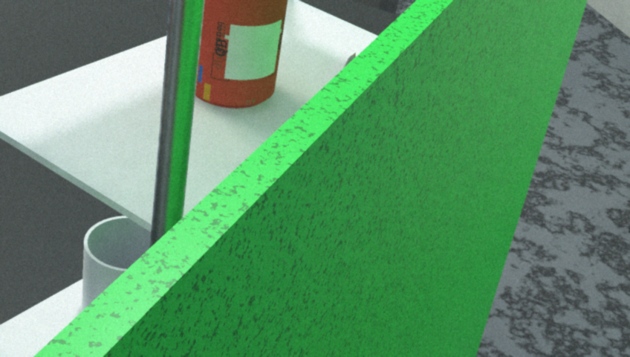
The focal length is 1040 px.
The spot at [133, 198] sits 743 mm from the camera.
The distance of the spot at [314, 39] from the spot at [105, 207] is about 317 mm.
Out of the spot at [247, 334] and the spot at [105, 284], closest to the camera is the spot at [247, 334].
